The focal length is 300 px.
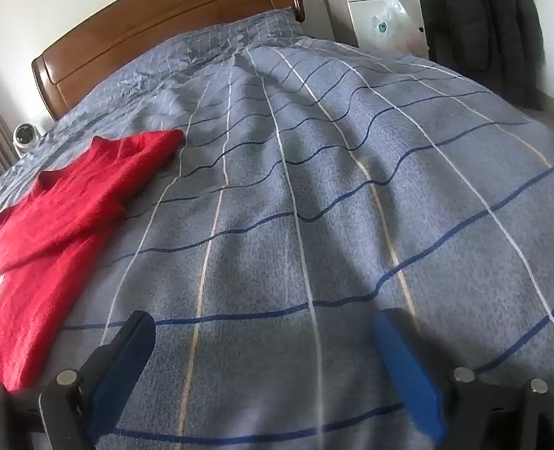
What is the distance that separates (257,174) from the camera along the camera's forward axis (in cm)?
18.7

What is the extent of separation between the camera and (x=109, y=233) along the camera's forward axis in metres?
0.175

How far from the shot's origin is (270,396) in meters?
0.084

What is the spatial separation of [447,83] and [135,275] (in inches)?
10.09

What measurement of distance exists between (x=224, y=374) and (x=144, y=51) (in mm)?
1773

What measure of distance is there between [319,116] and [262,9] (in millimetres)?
1543

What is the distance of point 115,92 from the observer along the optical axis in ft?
3.685

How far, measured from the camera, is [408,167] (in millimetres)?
133

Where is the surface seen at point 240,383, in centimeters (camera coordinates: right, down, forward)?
(-1.2, 5.3, 8.9)

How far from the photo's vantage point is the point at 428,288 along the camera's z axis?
8.9 centimetres

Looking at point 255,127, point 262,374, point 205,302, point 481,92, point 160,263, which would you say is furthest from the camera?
point 255,127

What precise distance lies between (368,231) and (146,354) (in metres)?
0.098

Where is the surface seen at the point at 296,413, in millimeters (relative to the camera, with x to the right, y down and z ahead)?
(6, 56, 77)

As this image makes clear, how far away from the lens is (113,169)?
0.867ft

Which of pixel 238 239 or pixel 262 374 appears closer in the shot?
pixel 262 374

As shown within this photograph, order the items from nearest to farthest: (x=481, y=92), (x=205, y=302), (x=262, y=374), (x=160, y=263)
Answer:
(x=262, y=374)
(x=205, y=302)
(x=160, y=263)
(x=481, y=92)

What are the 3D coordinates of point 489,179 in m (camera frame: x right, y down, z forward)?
(0.094, -0.020, 0.106)

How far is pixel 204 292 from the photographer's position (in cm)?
12.3

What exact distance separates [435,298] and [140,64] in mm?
1498

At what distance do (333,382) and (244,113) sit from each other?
248mm

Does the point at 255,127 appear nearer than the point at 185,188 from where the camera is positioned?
No

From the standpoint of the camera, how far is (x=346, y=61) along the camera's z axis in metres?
0.266

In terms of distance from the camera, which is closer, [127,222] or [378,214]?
[378,214]
